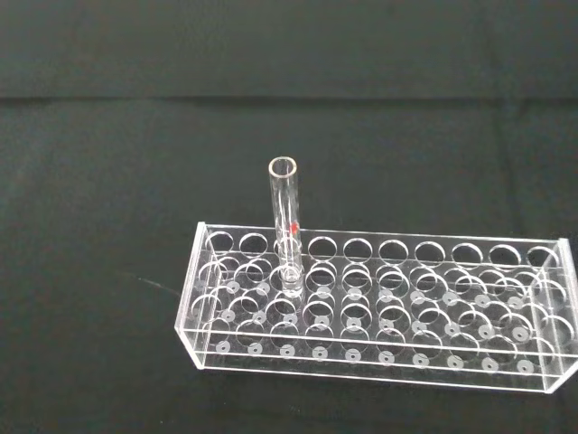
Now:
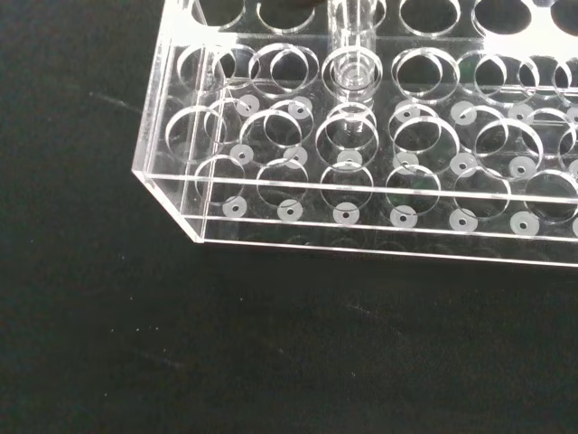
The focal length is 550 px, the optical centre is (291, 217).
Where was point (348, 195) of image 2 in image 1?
[287, 340]
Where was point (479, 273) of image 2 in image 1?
[362, 386]
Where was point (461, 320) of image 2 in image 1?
[351, 414]
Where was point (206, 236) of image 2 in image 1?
[205, 364]
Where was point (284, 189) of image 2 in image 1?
[251, 336]
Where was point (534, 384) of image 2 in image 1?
out of view
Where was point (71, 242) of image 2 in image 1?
[124, 369]
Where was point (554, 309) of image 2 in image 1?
[403, 407]
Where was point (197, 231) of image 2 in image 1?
[200, 361]
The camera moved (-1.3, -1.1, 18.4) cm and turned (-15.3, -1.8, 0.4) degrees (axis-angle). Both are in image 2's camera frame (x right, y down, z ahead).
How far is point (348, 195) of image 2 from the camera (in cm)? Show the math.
Same point in image 1: (287, 340)
Lens distortion: small
Corrected for the turn = (287, 340) rotated by (15.3, 1.8, -0.4) degrees = (305, 191)
Shift in x = 305 - 348 = -43 px
Pixels from centre = 305 - 291 = 14 px
Depth = (focal length * move right - pixels from centre * move ahead) / shift = (550 * (-1.3) - 14 * 18.4) / (-43) = (-715 - 257.6) / (-43) = -972.6 / (-43) = 22.6 cm
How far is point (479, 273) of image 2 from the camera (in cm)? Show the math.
Same point in image 1: (362, 386)
Lens distortion: small
Corrected for the turn = (362, 386) rotated by (15.3, 1.8, -0.4) degrees = (377, 234)
Shift in x = 377 - 479 = -102 px
Pixels from centre = 377 - 291 = 86 px
Depth = (focal length * move right - pixels from centre * move ahead) / shift = (550 * (-1.3) - 86 * 18.4) / (-102) = (-715 - 1582.4) / (-102) = -2297.4 / (-102) = 22.5 cm
